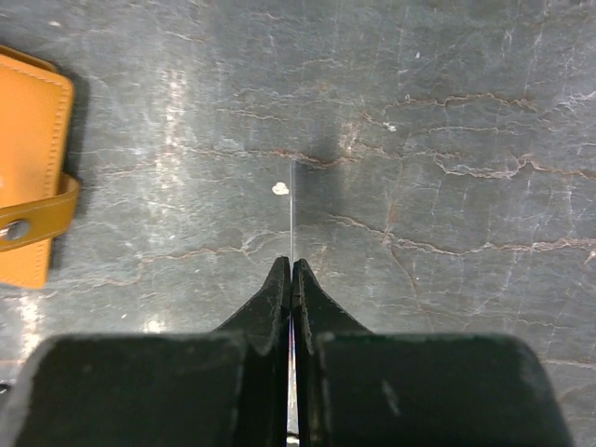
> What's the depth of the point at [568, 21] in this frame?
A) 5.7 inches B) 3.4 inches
A) 5.7 inches
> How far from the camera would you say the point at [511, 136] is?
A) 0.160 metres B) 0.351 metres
A) 0.160 metres
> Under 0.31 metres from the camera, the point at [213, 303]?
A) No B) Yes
B) Yes
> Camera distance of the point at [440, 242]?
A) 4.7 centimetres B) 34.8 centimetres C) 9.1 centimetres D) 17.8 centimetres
D) 17.8 centimetres
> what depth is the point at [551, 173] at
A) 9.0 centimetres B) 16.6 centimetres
B) 16.6 centimetres
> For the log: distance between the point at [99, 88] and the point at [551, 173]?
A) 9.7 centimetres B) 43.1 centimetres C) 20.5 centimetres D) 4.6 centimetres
C) 20.5 centimetres
